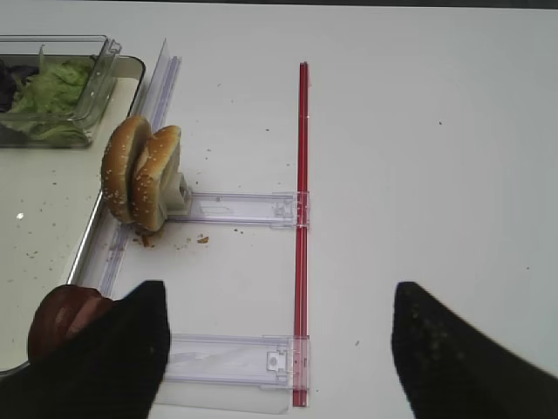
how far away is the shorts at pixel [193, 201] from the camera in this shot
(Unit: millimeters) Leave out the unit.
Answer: Not in frame.
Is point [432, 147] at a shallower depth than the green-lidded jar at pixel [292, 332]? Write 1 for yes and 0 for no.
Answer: Can't see any green-lidded jar.
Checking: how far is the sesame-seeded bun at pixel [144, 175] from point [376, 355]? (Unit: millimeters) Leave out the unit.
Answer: 220
